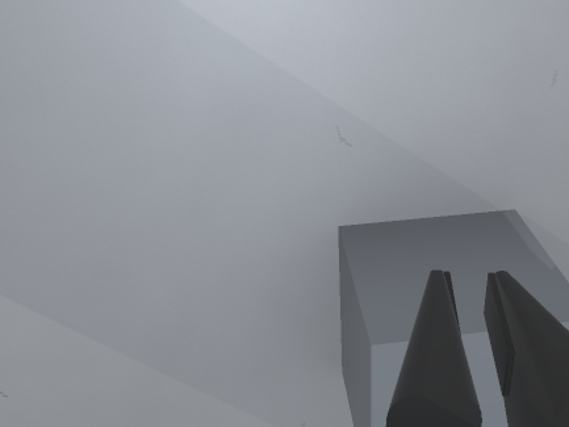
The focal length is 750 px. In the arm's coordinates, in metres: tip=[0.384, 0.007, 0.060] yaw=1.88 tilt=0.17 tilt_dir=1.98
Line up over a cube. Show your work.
Cube: at (394, 291)
Going straight down, the gripper lands at: (391, 141)
Gap right in the image ≈ -0.005 m
Gap up in the image ≈ -0.026 m
Image right, in the arm's axes = (cos(yaw), sin(yaw)) = (cos(1.88), sin(1.88)) = (-0.304, 0.953)
Image up, in the arm's axes = (-sin(yaw), cos(yaw)) = (-0.953, -0.304)
Move = gap right × image right + gap up × image up = -0.005 × (-0.304, 0.953) + (-0.026) × (-0.953, -0.304) = (0.026, 0.003) m
New position = tip + move = (0.384, 0.007) + (0.026, 0.003) = (0.410, 0.010) m
Distance to move = √(0.026² + 0.003²) = 0.026 m
Already lined up (within 0.02 m)? 0.026 ≥ 0.02, so no
